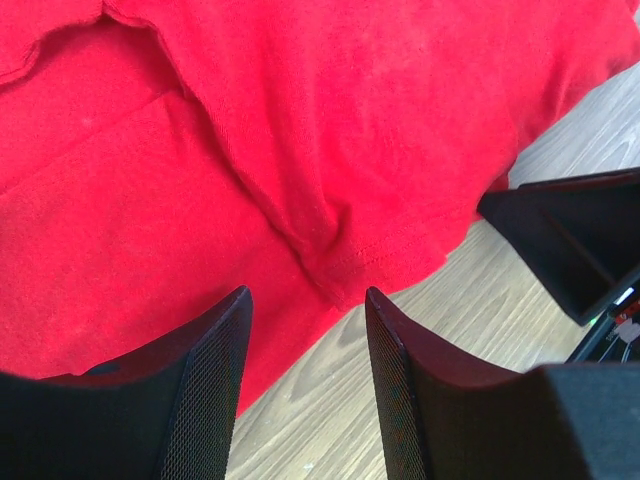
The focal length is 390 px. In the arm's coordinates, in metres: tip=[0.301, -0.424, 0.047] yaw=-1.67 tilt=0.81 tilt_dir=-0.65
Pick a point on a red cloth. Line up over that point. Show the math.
Red cloth: at (303, 150)
Where the gripper would land: (284, 280)
Error right in the picture ≈ 0.002 m
Error up in the picture ≈ 0.053 m
Picture right, in the arm's axes = (cos(yaw), sin(yaw)) = (cos(-1.67), sin(-1.67)) = (-0.099, -0.995)
Picture up, in the arm's axes = (-sin(yaw), cos(yaw)) = (0.995, -0.099)
Move = error right · picture right + error up · picture up = 0.002 · (-0.099, -0.995) + 0.053 · (0.995, -0.099) = (0.053, -0.007) m
New position = tip + move = (0.301, -0.424) + (0.053, -0.007) = (0.354, -0.431) m
Length of the move = √(0.053² + (-0.007)²) = 0.053 m
Lined up to begin with (within 0.02 m)? 0.053 ≥ 0.02, so no
